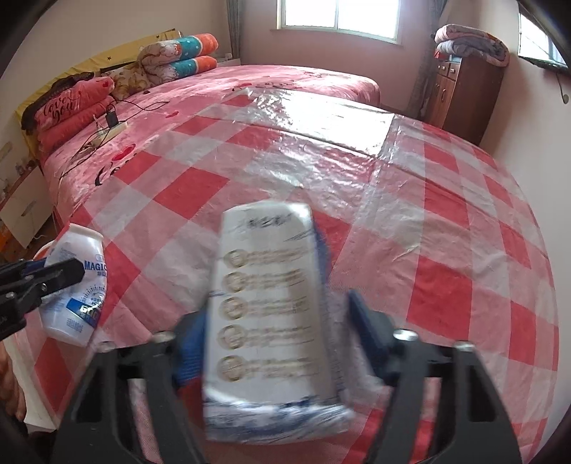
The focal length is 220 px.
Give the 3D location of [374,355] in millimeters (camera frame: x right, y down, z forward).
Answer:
(33, 45, 71)

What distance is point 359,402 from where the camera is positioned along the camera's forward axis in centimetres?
8.7

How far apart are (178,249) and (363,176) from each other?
173 mm

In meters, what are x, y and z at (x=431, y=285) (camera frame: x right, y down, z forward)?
(0.101, 0.034, 0.128)

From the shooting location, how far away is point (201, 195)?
17.9 cm

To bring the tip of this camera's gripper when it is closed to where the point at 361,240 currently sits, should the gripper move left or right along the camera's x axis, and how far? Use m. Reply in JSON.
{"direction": "right", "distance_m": 0.052}

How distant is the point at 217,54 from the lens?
188.1cm

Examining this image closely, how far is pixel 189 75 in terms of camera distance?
4.478ft

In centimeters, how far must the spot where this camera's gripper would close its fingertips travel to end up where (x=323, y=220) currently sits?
6.4

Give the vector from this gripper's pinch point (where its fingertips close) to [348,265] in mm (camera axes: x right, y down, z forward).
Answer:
(39, -18, 10)

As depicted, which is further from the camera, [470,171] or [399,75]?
[399,75]

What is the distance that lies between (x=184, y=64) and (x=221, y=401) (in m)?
2.10

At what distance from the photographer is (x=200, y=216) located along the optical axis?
16.4 centimetres

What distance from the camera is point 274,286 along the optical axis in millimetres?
105

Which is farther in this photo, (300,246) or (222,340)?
(300,246)

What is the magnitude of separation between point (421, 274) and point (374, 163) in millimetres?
130

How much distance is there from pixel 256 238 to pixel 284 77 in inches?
45.92

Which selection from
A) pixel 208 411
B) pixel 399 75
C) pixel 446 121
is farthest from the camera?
pixel 399 75

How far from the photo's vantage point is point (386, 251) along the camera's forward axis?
14.6cm

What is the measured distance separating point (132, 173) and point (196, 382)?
9.27 inches

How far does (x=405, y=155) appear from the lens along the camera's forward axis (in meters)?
0.23

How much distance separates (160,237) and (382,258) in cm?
16.5

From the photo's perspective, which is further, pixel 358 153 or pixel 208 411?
pixel 358 153

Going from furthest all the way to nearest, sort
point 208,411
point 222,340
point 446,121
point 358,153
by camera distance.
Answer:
point 446,121 → point 358,153 → point 222,340 → point 208,411

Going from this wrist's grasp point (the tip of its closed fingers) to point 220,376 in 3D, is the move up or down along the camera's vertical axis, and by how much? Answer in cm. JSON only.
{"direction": "down", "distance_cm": 2.4}

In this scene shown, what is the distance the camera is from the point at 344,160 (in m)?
0.21

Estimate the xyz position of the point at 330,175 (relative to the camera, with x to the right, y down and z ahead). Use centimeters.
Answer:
(4.0, -5.7, 19.6)
